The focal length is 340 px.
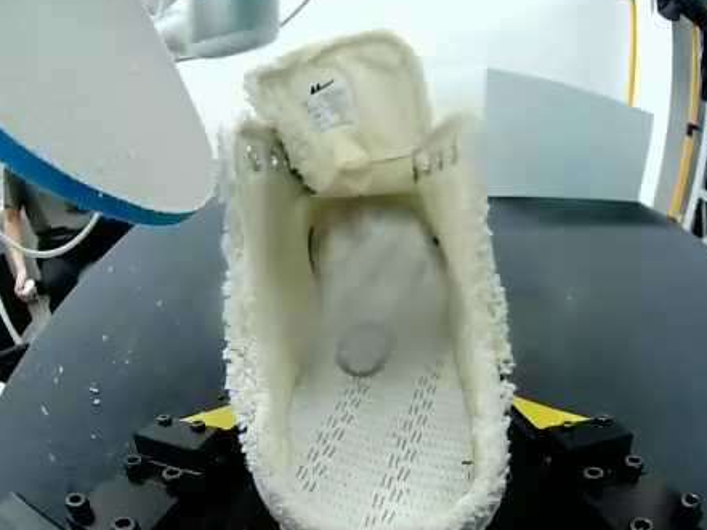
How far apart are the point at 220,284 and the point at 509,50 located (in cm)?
171.3

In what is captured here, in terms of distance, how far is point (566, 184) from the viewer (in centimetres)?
34.4

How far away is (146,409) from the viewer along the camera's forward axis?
0.120m

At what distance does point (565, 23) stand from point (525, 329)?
6.356 feet

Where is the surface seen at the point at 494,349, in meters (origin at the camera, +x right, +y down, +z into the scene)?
(0.034, 0.020, 0.075)

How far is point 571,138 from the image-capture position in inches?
12.36

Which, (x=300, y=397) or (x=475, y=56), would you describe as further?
(x=475, y=56)

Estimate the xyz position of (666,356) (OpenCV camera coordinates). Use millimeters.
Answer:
(170, 48, 121)

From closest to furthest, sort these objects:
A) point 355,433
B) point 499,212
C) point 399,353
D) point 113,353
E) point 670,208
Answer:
1. point 355,433
2. point 399,353
3. point 113,353
4. point 499,212
5. point 670,208

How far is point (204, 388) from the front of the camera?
0.434 ft

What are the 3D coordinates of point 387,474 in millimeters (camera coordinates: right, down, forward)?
(9, 61, 84)

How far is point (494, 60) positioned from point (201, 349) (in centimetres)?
170.7

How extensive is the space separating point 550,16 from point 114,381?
6.624 ft

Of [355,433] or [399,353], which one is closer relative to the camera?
[355,433]

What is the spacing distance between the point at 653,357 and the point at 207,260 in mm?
298

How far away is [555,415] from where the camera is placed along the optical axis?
82 mm

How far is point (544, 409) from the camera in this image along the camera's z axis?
88mm

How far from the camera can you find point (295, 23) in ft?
3.881

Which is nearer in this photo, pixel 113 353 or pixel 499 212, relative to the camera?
pixel 113 353

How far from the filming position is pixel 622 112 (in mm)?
296

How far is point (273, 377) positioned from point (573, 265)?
225 mm

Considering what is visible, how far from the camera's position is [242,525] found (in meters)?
0.079

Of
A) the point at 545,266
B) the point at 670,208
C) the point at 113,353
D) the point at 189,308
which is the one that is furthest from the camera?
the point at 670,208
